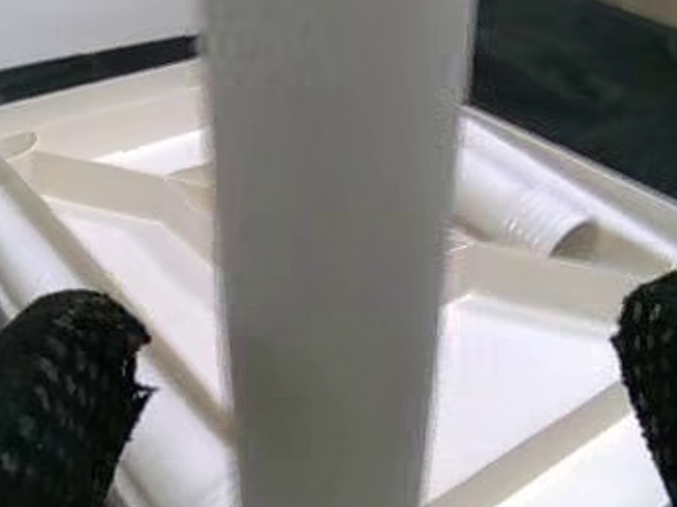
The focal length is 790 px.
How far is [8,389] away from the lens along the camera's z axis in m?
0.073

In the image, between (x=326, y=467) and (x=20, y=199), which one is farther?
(x=20, y=199)

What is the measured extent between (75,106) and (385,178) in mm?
497

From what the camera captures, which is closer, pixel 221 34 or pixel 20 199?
pixel 221 34

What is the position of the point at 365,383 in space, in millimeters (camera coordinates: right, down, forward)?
(3, 17, 101)

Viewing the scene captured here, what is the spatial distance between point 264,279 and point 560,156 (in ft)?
1.450

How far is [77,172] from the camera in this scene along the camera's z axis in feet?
1.509

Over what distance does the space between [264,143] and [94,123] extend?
473 mm

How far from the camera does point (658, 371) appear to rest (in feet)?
0.302

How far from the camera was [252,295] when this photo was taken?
3.82 inches

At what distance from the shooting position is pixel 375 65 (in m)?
0.084

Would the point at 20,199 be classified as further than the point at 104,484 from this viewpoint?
Yes

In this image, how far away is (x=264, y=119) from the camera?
87mm

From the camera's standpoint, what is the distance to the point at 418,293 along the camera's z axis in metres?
0.098

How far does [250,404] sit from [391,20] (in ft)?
0.170

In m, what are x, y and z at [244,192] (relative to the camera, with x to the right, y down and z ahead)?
(-0.011, -0.007, 0.091)

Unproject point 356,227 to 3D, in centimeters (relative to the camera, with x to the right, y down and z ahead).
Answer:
(0.2, -0.3, 9.0)

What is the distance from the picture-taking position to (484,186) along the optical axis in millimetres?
447

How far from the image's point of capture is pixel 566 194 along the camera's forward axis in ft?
1.504

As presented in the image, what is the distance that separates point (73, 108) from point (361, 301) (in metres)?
0.491

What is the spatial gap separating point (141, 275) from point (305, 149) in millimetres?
323
